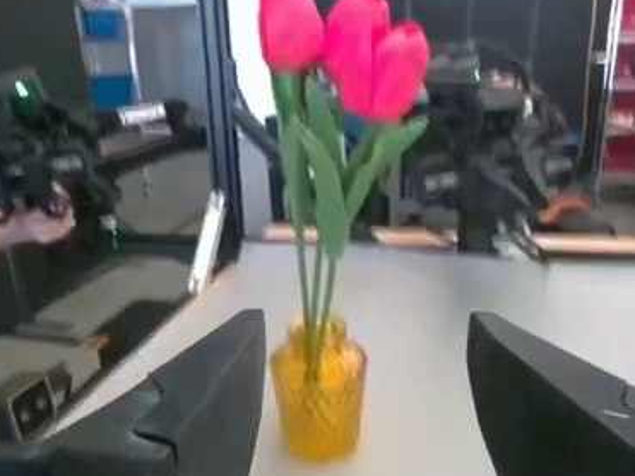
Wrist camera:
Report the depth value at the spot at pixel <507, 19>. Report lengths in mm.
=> Approximately 4135 millimeters
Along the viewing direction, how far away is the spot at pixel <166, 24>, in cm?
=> Approximately 372.7 centimeters
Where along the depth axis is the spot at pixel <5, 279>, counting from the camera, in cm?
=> Approximately 248.4 centimeters
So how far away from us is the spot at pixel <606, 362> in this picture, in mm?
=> Approximately 531 millimeters
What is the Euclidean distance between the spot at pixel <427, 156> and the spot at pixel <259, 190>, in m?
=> Approximately 0.318 meters
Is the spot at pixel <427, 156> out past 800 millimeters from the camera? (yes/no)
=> No
